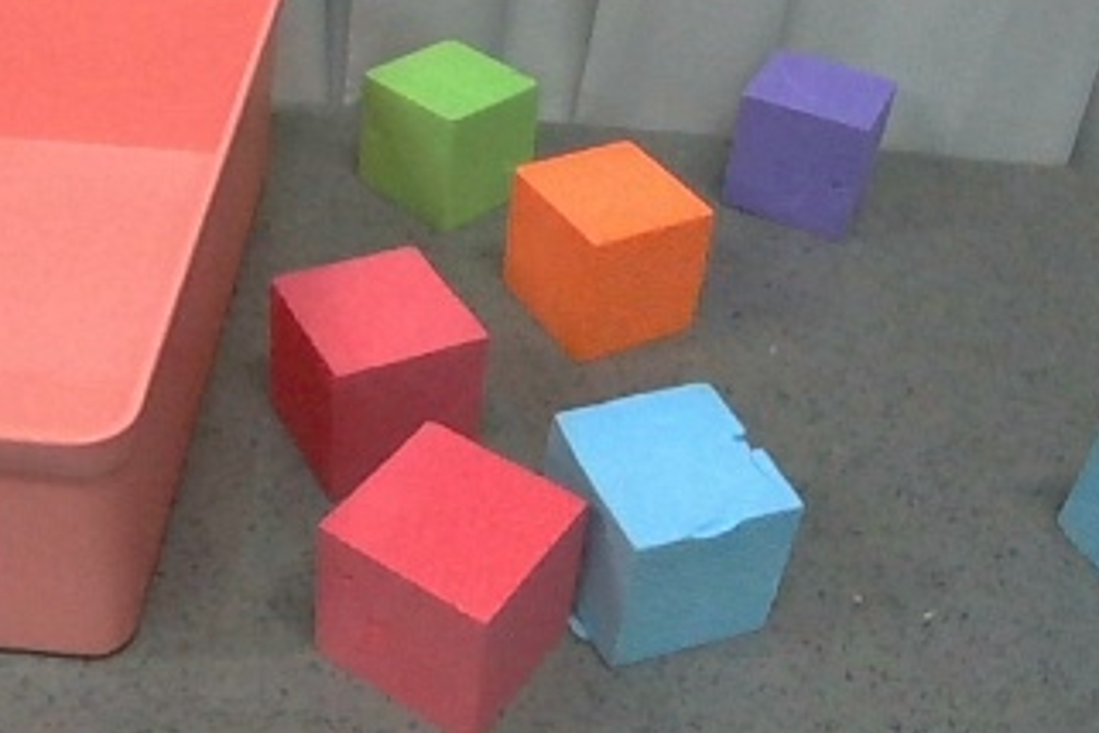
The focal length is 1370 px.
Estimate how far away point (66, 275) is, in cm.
59.0
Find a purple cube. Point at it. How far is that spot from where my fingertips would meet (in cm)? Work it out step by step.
Where the fingertips would meet: at (543, 497), depth ~ 10.2 cm
Purple cube: at (813, 111), depth ~ 62.9 cm
Ahead = object depth - fingertip depth = 62.9 - 10.2 = 52.7 cm
Right of the fingertips ~ 17.8 cm
Down from the fingertips ~ -8.2 cm
Total distance = sqrt(ahead**2 + right**2 + down**2) = sqrt(52.7**2 + 17.8**2 + (-8.2)**2) = 56.2 cm
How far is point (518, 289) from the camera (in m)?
0.59
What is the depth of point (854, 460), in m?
0.52
